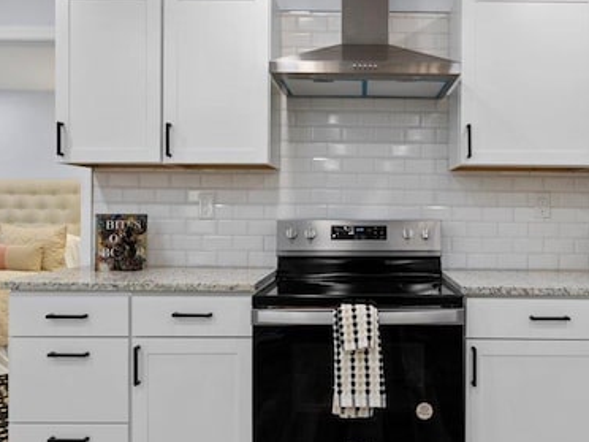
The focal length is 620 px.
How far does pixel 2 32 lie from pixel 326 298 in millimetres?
2127

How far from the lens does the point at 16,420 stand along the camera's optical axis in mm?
2434

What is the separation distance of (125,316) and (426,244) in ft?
4.23

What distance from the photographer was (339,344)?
2.15 meters

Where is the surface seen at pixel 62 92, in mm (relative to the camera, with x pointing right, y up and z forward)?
(-966, 540, 2738)

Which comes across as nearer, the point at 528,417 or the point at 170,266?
the point at 528,417

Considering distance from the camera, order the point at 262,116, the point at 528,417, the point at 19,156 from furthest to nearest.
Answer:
the point at 19,156
the point at 262,116
the point at 528,417

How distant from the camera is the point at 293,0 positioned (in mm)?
2949

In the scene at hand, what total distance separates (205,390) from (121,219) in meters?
0.90

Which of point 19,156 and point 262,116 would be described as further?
point 19,156

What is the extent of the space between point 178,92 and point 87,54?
0.41m

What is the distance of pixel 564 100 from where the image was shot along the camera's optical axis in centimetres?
249

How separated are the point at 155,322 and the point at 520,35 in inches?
73.0

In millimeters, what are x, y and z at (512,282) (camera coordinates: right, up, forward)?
(846, -240, 2334)

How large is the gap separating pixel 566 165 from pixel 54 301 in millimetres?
2104

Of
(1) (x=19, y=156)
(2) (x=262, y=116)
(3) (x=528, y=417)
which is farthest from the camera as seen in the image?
(1) (x=19, y=156)

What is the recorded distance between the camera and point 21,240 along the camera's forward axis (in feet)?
19.3

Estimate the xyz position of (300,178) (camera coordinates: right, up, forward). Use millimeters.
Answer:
(31, 203, 2954)

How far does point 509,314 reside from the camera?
223cm

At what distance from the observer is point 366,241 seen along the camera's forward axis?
2.75 metres

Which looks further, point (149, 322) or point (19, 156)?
point (19, 156)

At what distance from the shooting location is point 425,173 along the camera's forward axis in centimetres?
289

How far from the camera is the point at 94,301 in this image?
240cm
